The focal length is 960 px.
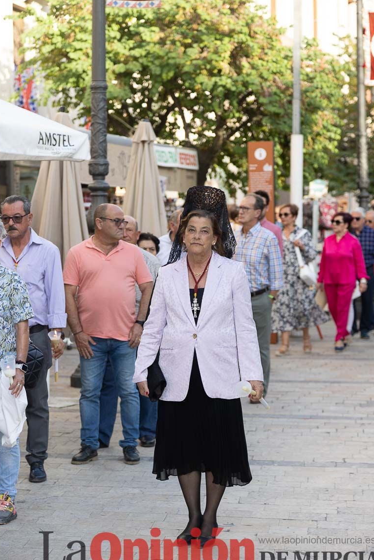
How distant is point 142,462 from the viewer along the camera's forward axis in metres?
7.18

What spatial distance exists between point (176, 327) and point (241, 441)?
0.71 meters

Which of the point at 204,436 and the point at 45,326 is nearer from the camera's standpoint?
the point at 204,436

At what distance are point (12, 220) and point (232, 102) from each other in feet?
51.8

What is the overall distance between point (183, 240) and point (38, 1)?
16408 millimetres

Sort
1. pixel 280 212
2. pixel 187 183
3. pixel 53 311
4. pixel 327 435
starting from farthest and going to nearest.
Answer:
pixel 187 183 → pixel 280 212 → pixel 327 435 → pixel 53 311

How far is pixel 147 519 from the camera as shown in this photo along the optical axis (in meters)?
5.72

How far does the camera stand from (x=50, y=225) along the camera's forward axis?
1015cm

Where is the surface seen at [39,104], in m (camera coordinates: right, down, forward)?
(-3.18, -3.79, 20.79)

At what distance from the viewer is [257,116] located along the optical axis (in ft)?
74.5

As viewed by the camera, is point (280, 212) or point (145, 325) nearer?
point (145, 325)

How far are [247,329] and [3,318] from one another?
143 cm

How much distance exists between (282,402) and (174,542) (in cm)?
451

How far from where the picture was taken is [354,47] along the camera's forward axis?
1237 inches

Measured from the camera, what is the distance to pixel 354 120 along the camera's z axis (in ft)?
99.8

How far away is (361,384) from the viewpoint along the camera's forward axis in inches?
421

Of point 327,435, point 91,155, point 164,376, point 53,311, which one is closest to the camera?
point 164,376

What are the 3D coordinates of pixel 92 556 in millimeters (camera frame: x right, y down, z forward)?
(-500, 1462, 5072)

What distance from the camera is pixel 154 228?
453 inches

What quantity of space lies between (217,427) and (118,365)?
2134mm

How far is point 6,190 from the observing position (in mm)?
17389

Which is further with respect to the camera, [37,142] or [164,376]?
[37,142]

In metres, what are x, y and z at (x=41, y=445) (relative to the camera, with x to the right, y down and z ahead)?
(-1.01, 1.14, 6.64)
